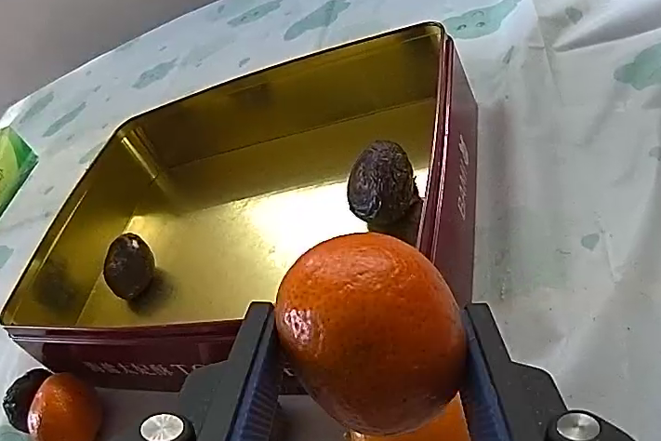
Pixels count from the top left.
Prompt: Would the orange make it through a 3 in-wide passage? Return a boolean.
Response: true

